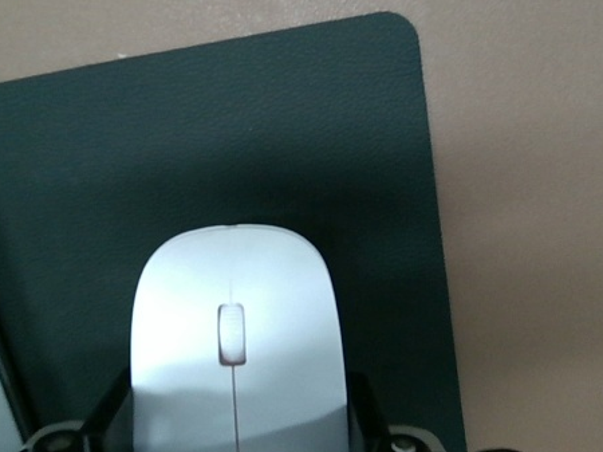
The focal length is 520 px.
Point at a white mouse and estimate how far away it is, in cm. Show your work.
Position in the image: (237, 353)
Opposite edges: (130, 376), (343, 366)
Size in the image = sqrt((343 - 130)^2 + (376 - 366)^2) = 213 px
Real size: about 5.6 cm
Distance from the camera = focal length * real size / size in the image = 520 * 5.6 / 213 = 13.7 cm
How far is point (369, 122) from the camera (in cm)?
17.1
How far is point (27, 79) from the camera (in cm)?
17.1
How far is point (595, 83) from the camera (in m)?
0.168
